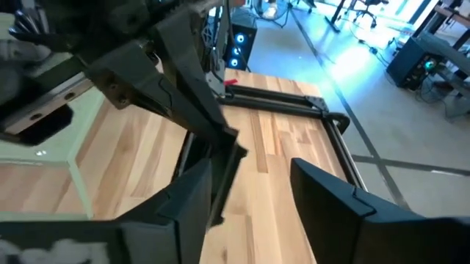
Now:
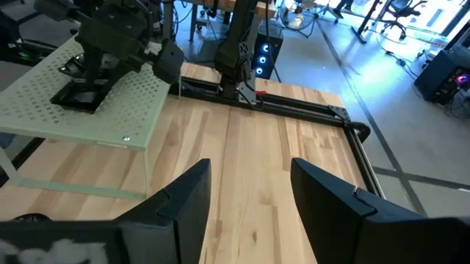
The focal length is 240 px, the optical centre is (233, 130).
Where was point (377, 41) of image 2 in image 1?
[350, 30]
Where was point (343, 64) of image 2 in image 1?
[318, 54]
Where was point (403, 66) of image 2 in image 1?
[375, 54]
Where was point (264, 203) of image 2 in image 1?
[236, 212]
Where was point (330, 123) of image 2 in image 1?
[308, 115]
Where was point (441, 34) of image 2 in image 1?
[409, 22]
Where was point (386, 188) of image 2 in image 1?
[365, 176]
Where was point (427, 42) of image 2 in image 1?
[397, 30]
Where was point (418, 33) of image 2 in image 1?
[387, 21]
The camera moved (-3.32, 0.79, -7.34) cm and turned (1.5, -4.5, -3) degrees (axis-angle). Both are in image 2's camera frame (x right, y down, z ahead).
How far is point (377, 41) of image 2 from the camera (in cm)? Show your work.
In image 1: (350, 30)
Lens distortion: small
Without the rotation = (350, 30) rotated by (-1.5, 4.5, 3) degrees = (378, 40)
Parallax in x = 378 - 377 = 1 px, too small to triangulate
Depth ≈ 428.9 cm
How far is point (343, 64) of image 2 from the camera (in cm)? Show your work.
In image 1: (318, 54)
Lens distortion: small
Without the rotation = (318, 54) rotated by (-1.5, 4.5, 3) degrees = (343, 64)
Parallax in x = 343 - 343 = 0 px, too small to triangulate
Depth ≈ 324.4 cm
